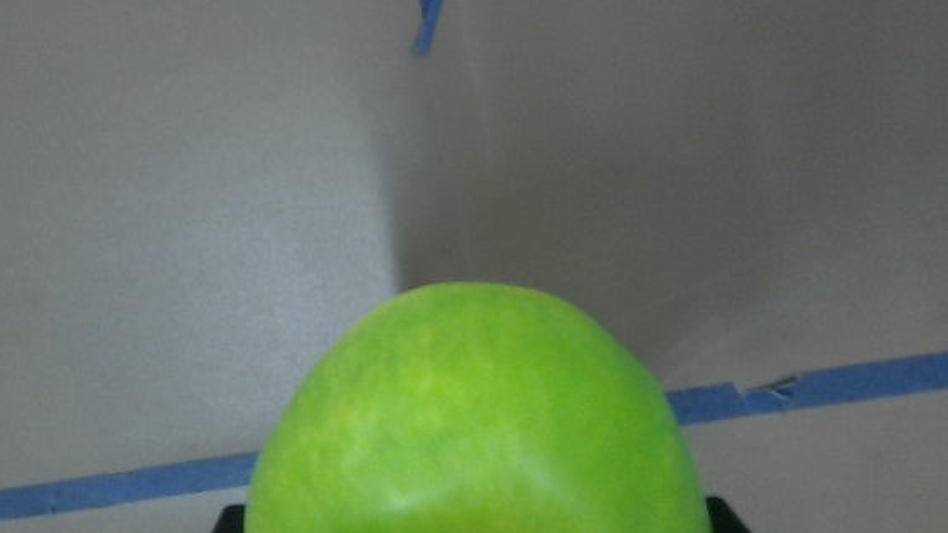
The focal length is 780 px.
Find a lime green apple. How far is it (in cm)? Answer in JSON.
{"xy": [473, 481], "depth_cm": 10.6}
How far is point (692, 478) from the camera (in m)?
0.123
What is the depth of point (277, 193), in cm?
19.6
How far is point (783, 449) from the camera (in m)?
0.197
